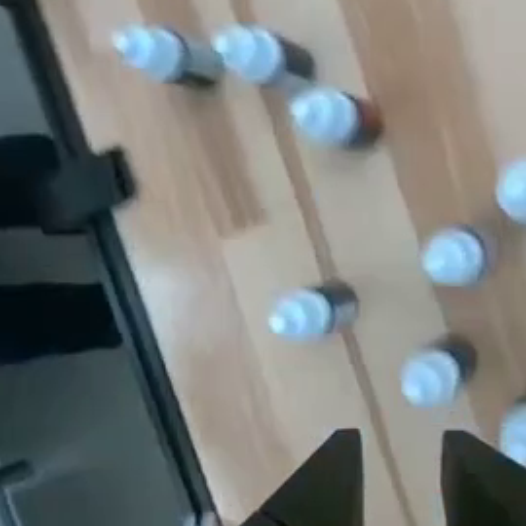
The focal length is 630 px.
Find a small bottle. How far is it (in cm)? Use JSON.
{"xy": [176, 59], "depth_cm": 23.9}
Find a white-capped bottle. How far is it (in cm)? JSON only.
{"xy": [437, 371], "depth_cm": 20.8}
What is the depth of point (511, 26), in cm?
21.3
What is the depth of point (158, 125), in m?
0.28
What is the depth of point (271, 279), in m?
0.27
